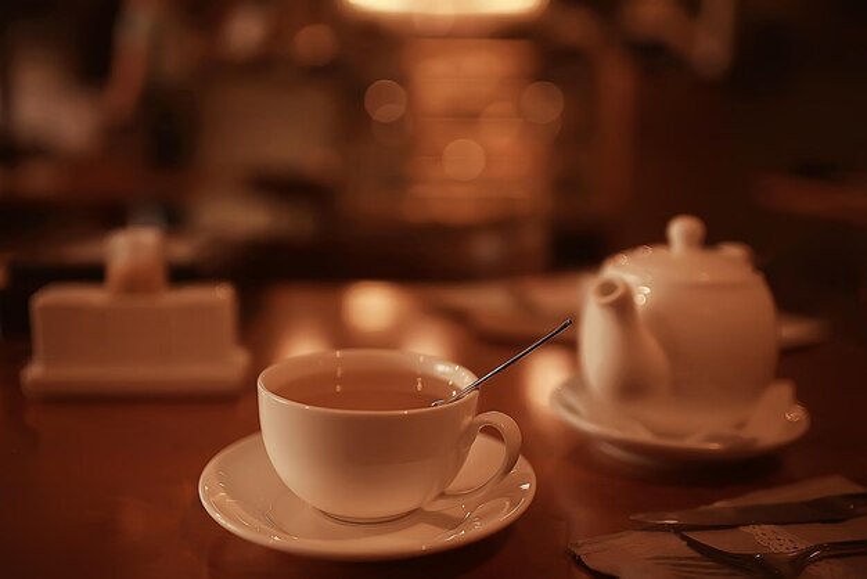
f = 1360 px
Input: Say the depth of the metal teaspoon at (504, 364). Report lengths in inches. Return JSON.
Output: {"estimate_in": 25.4}
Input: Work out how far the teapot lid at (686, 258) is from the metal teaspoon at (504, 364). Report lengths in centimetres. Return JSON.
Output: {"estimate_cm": 16.2}
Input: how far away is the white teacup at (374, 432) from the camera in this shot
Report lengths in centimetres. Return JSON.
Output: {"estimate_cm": 61.5}
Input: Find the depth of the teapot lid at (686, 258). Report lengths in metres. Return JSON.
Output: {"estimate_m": 0.755}
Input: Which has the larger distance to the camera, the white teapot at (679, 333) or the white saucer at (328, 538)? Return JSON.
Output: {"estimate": "white teapot"}
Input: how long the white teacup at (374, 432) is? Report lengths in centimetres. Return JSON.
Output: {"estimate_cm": 12.1}
